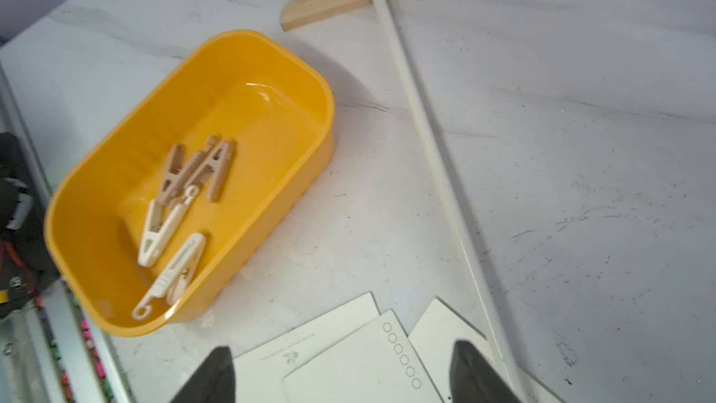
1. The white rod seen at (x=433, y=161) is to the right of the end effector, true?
yes
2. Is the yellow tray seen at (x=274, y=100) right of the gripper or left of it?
left
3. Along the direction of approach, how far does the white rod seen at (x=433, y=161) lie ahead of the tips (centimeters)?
23.1 cm
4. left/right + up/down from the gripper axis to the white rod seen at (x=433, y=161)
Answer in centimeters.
right 8.3 cm, down 6.6 cm
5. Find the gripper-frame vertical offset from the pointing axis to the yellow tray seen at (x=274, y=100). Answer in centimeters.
down 4.0 cm
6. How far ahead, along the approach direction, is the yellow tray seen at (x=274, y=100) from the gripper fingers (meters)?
0.309 m
